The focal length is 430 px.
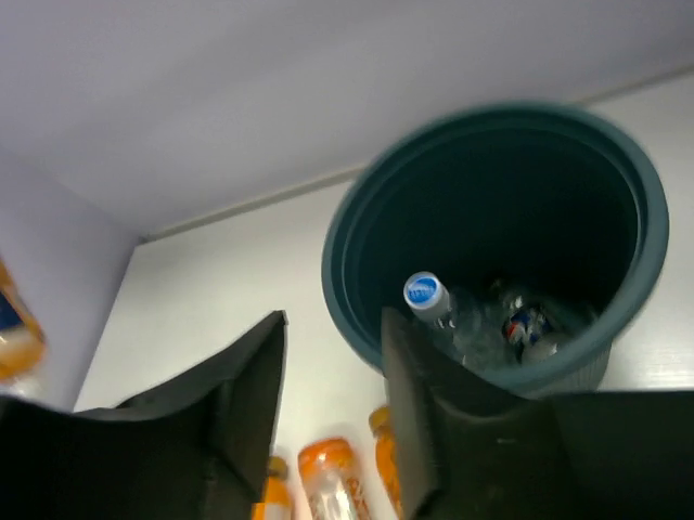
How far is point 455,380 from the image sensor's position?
0.085m

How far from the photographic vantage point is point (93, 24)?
1.932 ft

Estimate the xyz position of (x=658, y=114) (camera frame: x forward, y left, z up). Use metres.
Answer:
(0.529, -0.387, 0.186)

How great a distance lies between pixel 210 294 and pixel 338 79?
17.05 inches

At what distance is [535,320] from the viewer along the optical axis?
42.9 centimetres

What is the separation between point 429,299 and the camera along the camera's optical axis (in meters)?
0.311

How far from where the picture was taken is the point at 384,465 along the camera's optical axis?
1.425ft

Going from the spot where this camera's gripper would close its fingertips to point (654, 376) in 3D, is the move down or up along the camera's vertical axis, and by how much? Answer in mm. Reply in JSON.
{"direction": "down", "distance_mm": 88}

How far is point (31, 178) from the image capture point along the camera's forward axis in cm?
84.3

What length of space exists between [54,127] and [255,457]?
0.882m

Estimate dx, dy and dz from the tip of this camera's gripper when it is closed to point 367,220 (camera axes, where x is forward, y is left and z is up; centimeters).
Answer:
(22.0, -2.1, 5.6)

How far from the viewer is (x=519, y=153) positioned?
1.135ft

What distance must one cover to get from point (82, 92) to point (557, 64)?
72.5 centimetres

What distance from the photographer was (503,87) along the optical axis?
0.613 metres

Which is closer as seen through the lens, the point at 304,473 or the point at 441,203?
the point at 441,203

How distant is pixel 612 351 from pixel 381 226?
0.270m

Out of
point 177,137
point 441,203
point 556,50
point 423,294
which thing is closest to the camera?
point 423,294

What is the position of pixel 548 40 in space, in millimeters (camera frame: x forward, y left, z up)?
(550, -258, 289)

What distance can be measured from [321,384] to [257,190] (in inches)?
17.33

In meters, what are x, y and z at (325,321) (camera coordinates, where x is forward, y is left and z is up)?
(0.625, 0.034, -0.084)

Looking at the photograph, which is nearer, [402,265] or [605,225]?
[605,225]

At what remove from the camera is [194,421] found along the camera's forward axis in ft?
0.198

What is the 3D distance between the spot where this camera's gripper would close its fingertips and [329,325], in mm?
474

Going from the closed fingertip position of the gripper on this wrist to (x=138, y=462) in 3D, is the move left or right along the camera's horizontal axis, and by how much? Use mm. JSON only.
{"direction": "left", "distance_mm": 20}

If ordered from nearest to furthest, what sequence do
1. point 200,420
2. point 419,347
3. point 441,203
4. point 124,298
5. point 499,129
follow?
1. point 200,420
2. point 419,347
3. point 499,129
4. point 441,203
5. point 124,298

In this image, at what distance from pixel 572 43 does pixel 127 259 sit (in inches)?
37.86

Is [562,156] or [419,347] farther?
[562,156]
